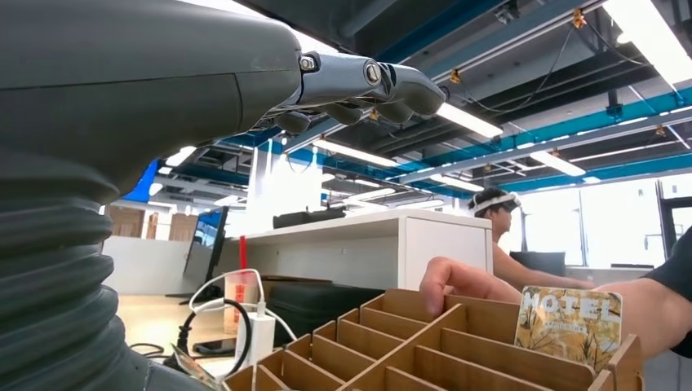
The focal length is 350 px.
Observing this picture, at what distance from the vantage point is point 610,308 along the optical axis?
0.169m

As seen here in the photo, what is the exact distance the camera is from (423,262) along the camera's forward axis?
0.505m

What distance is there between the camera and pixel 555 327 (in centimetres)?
18.4

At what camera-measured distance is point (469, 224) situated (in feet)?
1.869

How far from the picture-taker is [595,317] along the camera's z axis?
0.173 m

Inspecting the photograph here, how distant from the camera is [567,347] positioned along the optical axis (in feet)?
0.580
